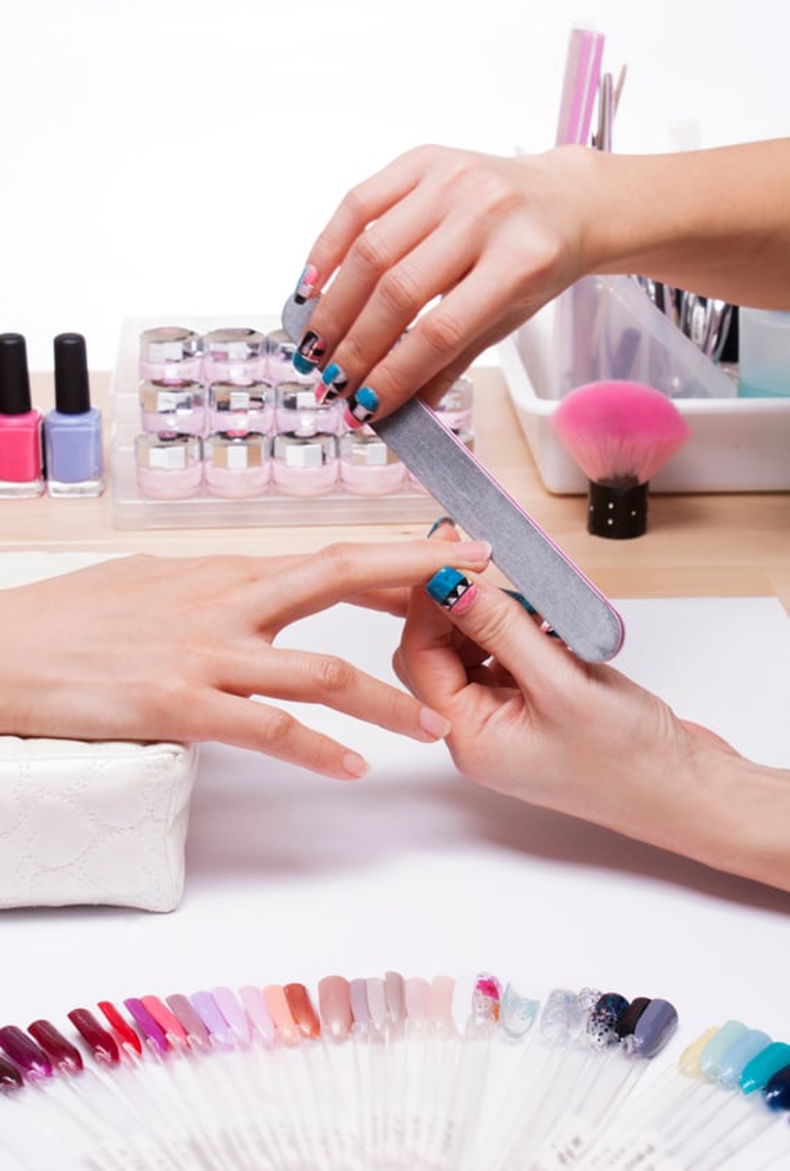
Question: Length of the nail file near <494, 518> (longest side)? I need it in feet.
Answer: It measures roughly 0.6 ft.

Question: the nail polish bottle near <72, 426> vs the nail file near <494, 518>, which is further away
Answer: The more distant is the nail polish bottle.

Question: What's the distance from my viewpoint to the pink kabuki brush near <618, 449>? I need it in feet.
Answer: Close to 4.1 ft.

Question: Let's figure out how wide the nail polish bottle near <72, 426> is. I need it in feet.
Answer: 0.1 ft

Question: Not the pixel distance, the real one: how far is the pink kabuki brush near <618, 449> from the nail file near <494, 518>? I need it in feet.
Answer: Around 0.8 ft, point to point.

